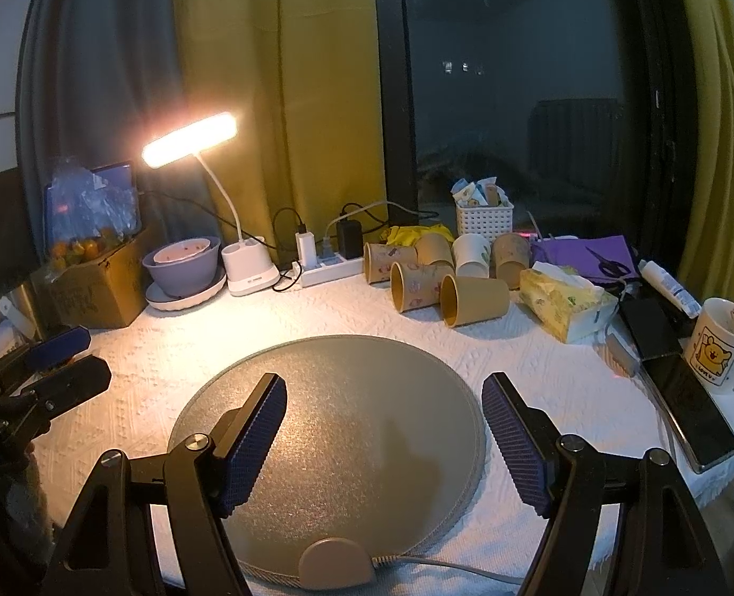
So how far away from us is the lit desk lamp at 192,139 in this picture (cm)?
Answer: Depth: 39.3 centimeters.
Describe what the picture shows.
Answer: A gripper reaches over a cloth-covered table with a round grey mat, a lit lamp, several cups lying on their sides, a tissue pack, a mug and other household items in front of a dark window.
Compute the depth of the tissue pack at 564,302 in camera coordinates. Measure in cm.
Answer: Approximately 34.7 centimeters.
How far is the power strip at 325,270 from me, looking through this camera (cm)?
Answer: Roughly 59.4 centimeters.
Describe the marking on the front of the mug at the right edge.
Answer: A cartoon bear
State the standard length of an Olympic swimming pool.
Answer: An Olympic swimming pool is 50 metres long.
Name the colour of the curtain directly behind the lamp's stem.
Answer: The curtain is yellow.
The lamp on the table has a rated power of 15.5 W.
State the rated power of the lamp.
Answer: The lamp's rated power is 15.5 W.
